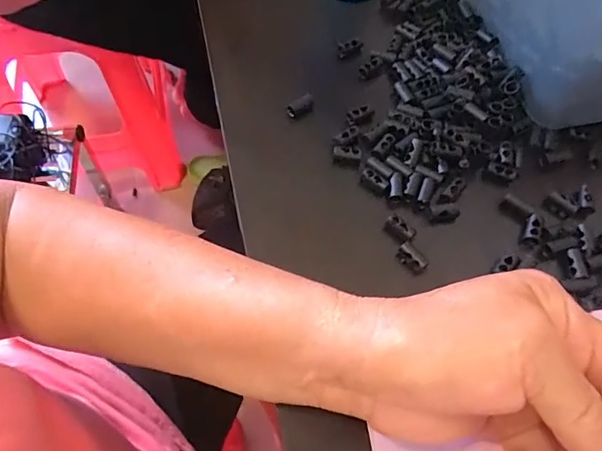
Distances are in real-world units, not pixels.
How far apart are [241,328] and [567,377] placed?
0.420 ft

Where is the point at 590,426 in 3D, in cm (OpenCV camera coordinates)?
(10.3, 7.2, 18.0)

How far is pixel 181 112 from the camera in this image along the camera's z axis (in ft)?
4.158

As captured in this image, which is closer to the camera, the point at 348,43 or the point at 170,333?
the point at 170,333

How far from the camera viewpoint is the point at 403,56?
1.217ft

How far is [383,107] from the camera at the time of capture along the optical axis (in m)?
0.349

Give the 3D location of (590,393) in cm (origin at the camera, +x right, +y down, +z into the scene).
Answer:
(10.5, 6.1, 18.4)

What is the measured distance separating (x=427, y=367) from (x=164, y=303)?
0.123 metres

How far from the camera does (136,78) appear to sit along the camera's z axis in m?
0.936

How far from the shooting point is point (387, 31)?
15.45 inches

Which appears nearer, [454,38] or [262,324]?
[262,324]

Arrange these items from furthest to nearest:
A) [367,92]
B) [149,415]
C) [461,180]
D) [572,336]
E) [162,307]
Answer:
[149,415], [367,92], [461,180], [162,307], [572,336]

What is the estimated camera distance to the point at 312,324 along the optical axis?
0.679 ft

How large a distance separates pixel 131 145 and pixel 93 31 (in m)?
0.345

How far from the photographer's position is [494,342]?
0.595ft

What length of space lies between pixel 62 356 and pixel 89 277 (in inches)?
7.37

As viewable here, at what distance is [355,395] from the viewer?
203mm

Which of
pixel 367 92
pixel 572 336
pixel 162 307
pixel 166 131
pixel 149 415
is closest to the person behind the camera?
pixel 572 336

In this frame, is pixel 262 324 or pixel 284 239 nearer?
pixel 262 324

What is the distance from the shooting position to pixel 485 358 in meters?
0.180

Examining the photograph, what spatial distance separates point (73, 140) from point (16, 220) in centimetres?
72.5

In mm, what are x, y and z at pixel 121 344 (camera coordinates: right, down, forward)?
(-93, 62, 251)

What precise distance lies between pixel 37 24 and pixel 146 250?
2.260 feet
